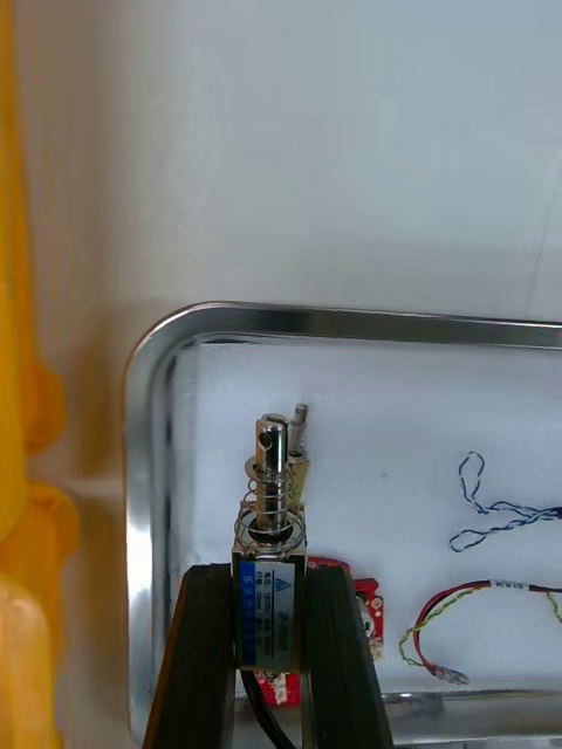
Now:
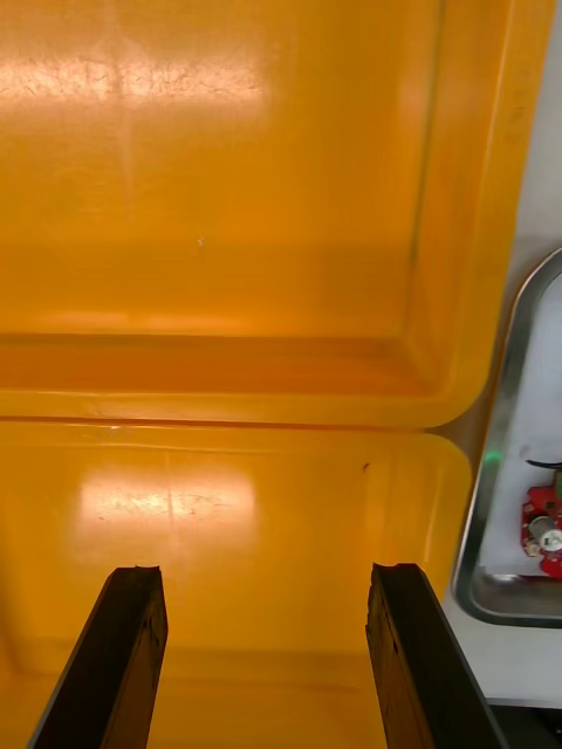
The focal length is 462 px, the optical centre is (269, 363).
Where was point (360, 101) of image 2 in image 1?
out of view
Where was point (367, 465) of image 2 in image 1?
hidden
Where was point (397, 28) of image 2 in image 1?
out of view
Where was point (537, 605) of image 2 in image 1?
[248, 738]
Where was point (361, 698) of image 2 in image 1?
out of view
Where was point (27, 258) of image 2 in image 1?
out of view
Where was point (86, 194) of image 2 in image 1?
out of view
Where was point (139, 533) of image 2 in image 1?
out of view
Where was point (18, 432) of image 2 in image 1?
out of view
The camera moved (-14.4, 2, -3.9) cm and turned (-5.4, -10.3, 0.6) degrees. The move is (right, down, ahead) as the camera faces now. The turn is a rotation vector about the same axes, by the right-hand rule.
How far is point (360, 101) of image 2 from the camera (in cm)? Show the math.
Same point in image 1: out of view, so can't triangulate
Estimated depth ≈ 22.1 cm
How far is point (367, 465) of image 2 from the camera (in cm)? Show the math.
Same point in image 1: hidden, so can't triangulate
Estimated depth ≈ 30.1 cm
